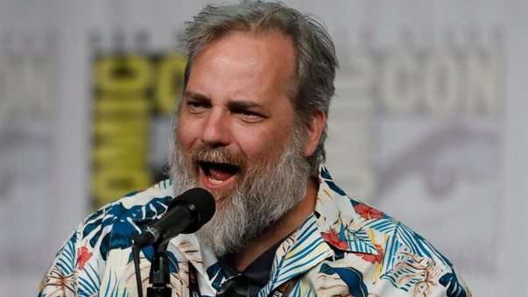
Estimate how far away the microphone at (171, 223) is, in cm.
442.2
